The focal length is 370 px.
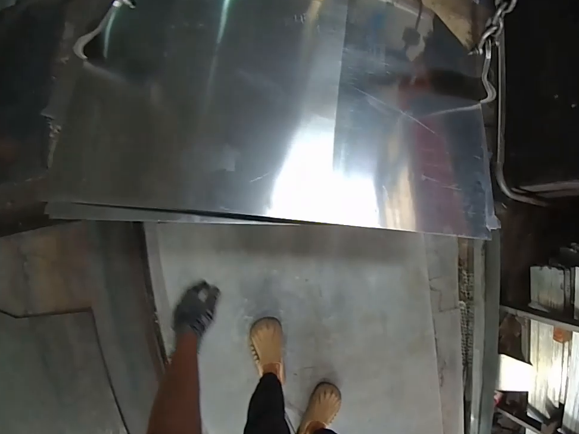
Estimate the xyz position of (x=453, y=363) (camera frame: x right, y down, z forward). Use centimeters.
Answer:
(70.7, 65.8, 142.3)

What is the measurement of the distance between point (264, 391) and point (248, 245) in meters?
0.489

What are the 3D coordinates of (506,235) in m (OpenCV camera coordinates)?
(1.013, 0.076, 1.508)

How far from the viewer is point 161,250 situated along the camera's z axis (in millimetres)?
1247

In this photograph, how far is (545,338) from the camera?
4.116ft

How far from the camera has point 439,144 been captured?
1.009 m

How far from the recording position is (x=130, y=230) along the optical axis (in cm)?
117.2

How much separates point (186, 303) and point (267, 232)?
0.624 m

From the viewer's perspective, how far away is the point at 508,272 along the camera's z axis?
1.462 metres

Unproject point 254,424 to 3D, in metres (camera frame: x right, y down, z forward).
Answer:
(-0.124, 0.541, 0.870)

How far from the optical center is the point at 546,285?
1255mm

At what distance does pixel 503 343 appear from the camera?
1.433 m

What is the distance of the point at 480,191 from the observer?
3.182 feet

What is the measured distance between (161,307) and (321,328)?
600mm

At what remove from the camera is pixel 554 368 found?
1167 millimetres
